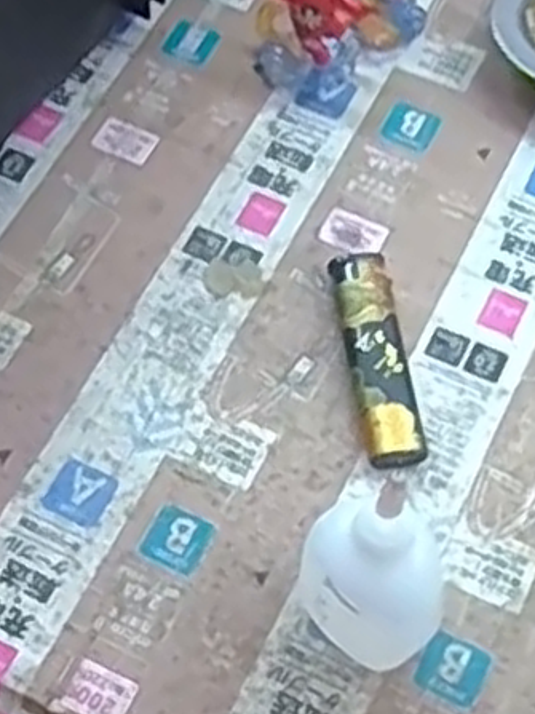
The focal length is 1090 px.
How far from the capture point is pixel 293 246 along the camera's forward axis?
0.408m

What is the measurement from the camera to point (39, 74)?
422mm

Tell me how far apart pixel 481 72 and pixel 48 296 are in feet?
0.636

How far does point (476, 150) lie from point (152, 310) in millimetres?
141

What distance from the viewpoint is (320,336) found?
0.389m

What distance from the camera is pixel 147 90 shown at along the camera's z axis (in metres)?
0.442

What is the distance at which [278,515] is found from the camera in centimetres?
35.3

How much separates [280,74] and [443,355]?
0.452 ft

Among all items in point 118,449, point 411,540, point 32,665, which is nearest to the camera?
point 411,540

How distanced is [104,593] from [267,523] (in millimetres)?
57

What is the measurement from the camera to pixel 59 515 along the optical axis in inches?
13.86

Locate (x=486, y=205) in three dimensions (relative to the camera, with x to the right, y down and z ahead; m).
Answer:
(0.082, -0.056, 0.418)

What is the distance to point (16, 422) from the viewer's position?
0.370 metres

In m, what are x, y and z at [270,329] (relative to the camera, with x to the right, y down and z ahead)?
(0.001, -0.009, 0.390)

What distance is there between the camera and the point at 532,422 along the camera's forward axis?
1.220ft

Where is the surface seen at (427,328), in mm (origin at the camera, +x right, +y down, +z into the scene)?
(56, -10, 390)

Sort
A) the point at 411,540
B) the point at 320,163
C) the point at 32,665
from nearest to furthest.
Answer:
the point at 411,540, the point at 32,665, the point at 320,163

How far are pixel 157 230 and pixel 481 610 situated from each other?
0.182m

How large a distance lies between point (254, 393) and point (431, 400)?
6.1cm

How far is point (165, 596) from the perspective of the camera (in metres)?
0.339

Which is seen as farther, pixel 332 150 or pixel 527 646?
pixel 332 150

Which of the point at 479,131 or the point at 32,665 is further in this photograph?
the point at 479,131

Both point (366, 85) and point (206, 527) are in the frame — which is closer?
point (206, 527)
